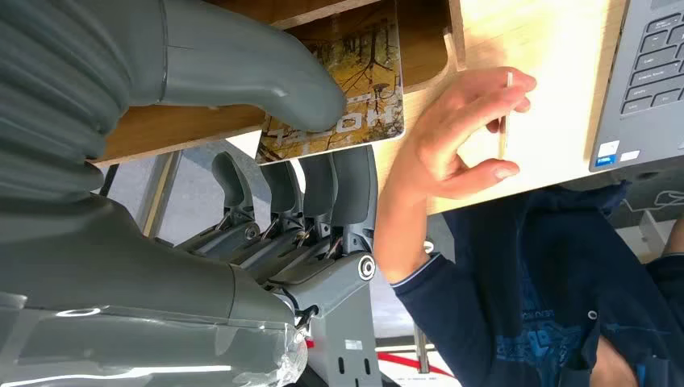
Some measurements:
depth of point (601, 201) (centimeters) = 59.2
